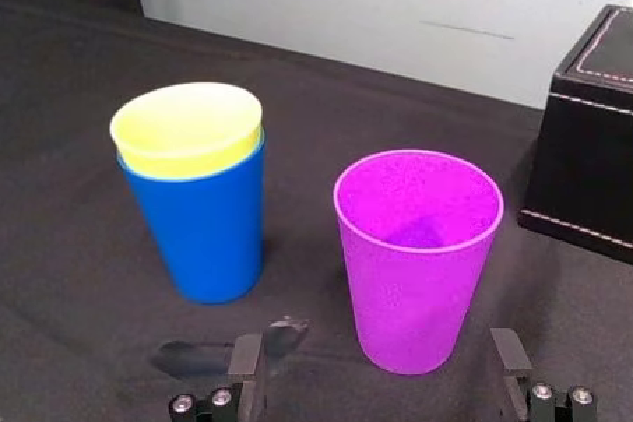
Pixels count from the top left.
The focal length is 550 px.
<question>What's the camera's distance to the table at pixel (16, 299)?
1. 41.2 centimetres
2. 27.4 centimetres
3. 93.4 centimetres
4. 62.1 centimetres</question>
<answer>2. 27.4 centimetres</answer>
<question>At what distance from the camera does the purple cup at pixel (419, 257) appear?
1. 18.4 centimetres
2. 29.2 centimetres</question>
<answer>1. 18.4 centimetres</answer>
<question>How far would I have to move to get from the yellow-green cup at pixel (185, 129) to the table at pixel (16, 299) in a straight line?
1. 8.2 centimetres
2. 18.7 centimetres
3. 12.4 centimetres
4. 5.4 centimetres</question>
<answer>3. 12.4 centimetres</answer>
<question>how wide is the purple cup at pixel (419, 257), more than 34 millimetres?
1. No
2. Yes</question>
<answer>2. Yes</answer>
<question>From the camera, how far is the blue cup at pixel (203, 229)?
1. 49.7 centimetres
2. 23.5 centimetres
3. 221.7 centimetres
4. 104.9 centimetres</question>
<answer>2. 23.5 centimetres</answer>
